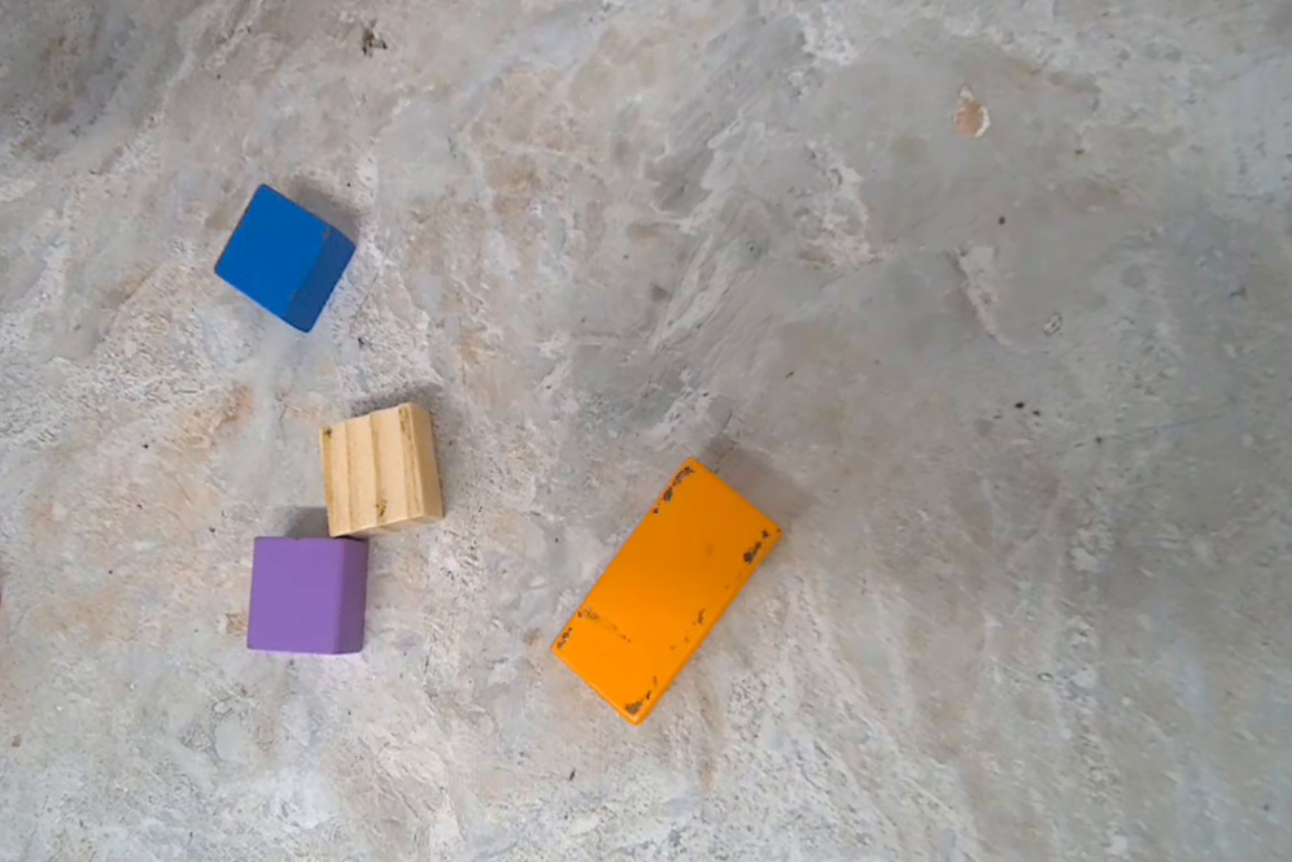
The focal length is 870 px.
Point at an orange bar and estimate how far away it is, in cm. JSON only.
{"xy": [666, 587], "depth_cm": 21.6}
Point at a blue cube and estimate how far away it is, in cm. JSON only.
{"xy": [283, 256], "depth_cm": 25.7}
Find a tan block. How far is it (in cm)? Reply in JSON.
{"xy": [380, 467], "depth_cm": 24.2}
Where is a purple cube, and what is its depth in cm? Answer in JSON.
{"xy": [306, 593], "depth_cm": 24.3}
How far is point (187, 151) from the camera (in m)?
0.290
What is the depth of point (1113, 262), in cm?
20.8
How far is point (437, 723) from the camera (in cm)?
24.4
